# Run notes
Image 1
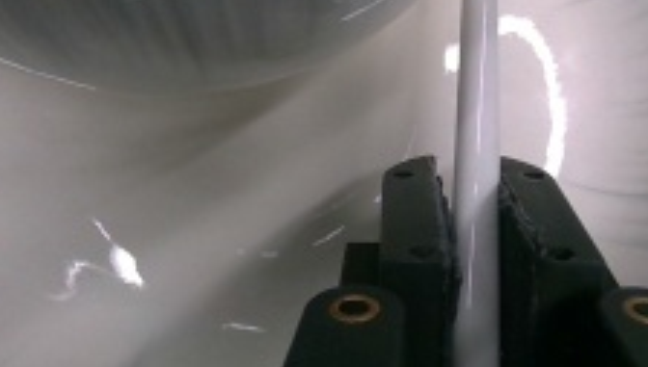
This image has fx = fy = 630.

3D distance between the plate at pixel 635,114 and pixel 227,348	89 mm
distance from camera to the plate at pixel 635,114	119 mm
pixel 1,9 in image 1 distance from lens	69 mm
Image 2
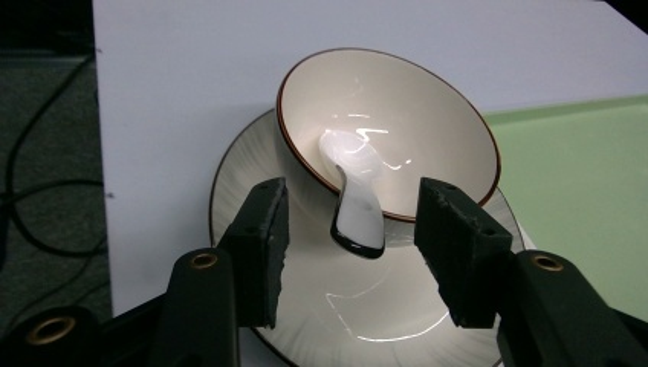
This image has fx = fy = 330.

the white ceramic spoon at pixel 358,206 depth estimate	110 mm
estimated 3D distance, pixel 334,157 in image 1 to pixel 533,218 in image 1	54 mm
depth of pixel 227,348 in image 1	110 mm
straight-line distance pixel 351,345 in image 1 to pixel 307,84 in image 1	77 mm
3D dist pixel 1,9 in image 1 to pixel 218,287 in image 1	60 mm
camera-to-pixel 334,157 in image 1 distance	125 mm
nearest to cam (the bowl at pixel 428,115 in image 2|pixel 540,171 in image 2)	the bowl at pixel 428,115 in image 2
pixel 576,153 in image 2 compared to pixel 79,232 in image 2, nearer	pixel 576,153 in image 2
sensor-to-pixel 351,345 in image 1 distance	63 mm
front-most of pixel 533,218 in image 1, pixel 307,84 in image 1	pixel 533,218 in image 1
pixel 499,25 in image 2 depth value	445 mm
